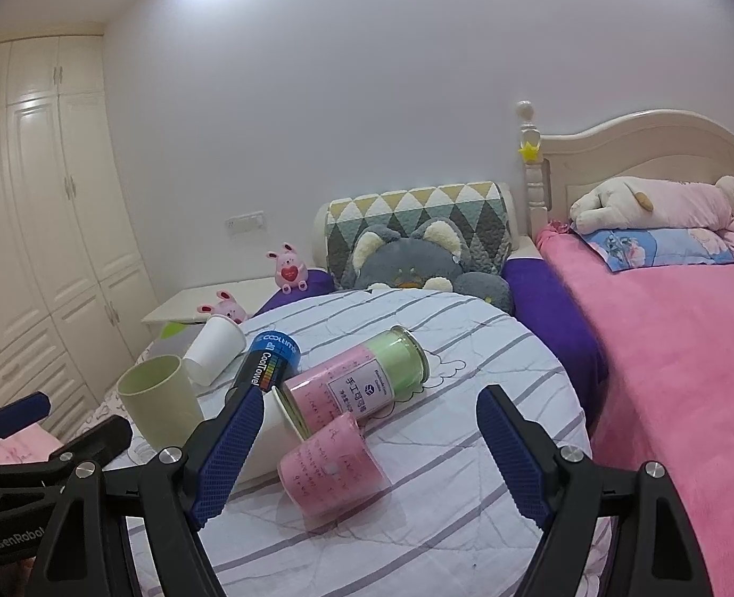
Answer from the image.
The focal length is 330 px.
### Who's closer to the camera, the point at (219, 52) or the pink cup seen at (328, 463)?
The pink cup seen at (328, 463).

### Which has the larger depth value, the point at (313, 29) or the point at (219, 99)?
The point at (219, 99).

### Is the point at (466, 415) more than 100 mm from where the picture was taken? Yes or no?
Yes.

